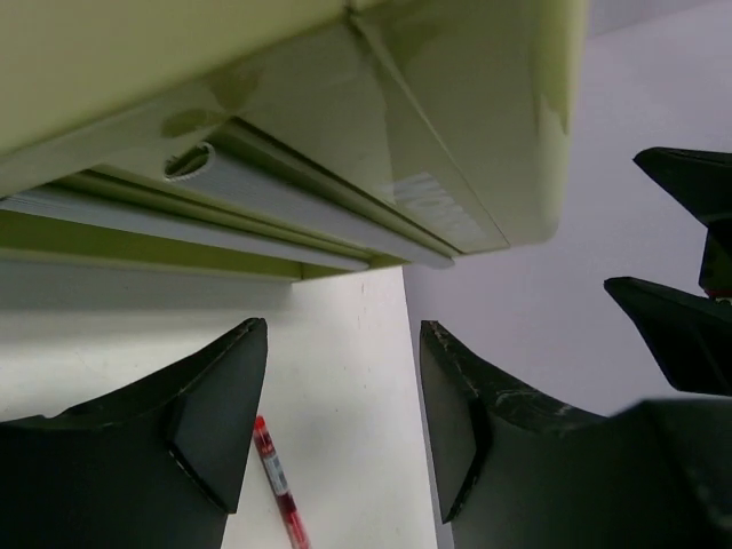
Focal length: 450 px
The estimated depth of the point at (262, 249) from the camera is 21.9 cm.
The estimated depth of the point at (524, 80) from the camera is 8.3 cm.
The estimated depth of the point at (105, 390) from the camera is 20.7 cm.
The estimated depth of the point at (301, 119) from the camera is 8.8 cm.
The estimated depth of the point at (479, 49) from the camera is 7.1 cm.
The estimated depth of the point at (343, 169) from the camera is 11.8 cm.
